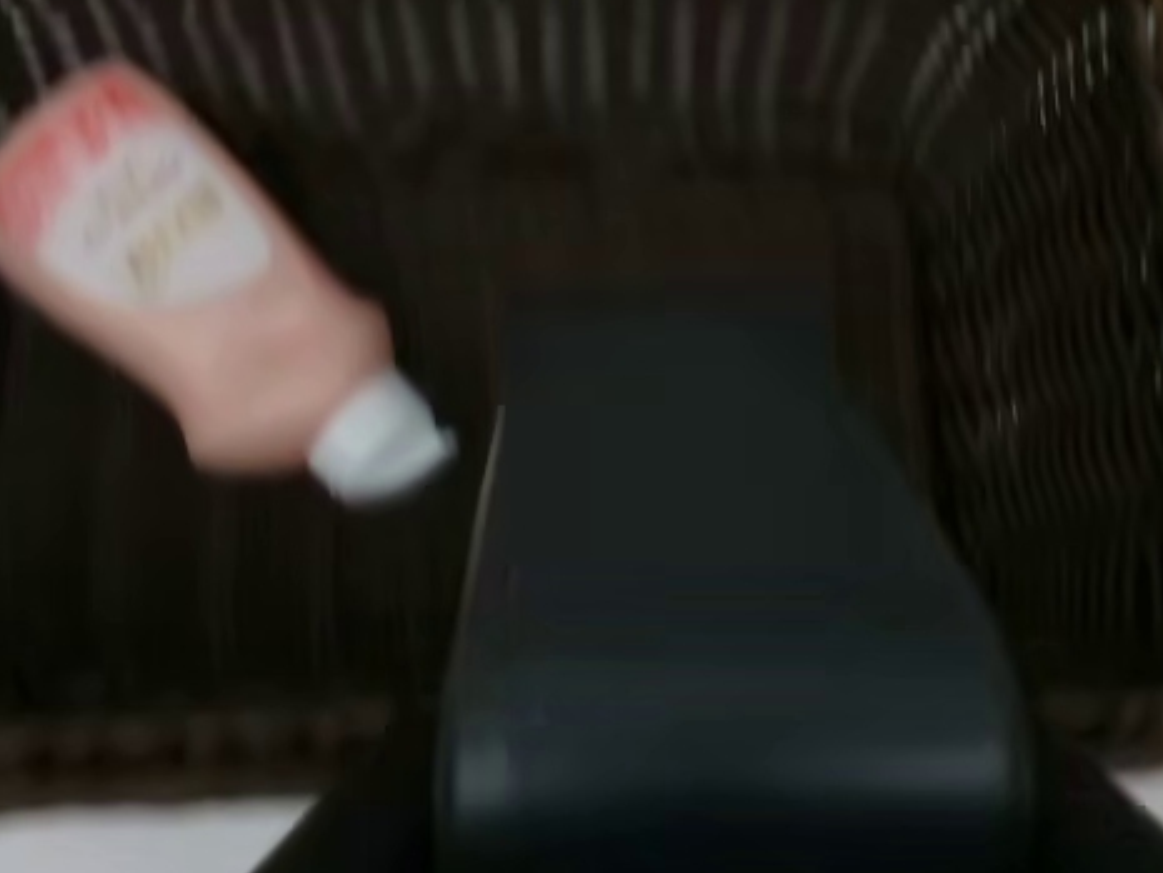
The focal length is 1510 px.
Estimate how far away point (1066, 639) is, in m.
0.324
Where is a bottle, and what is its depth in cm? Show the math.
Location: (106, 203)
Endpoints: (21, 121), (394, 494)
Size in pixels = sqrt((394 - 21)^2 + (494 - 121)^2) = 528 px
True size ≈ 11.8 cm
Distance = focal length * true size / size in pixels = 1510 * 11.8 / 528 = 33.7 cm
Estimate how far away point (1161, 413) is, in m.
0.305
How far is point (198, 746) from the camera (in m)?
0.252
